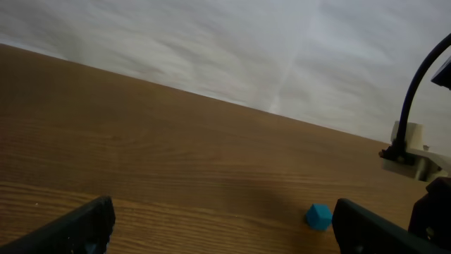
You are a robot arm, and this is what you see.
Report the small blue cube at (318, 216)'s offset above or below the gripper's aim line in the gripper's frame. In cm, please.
It's 19.2 centimeters down.
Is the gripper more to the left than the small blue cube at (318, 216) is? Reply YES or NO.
YES.
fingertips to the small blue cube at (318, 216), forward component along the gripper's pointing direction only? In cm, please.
About 17.9 centimeters, forward only.
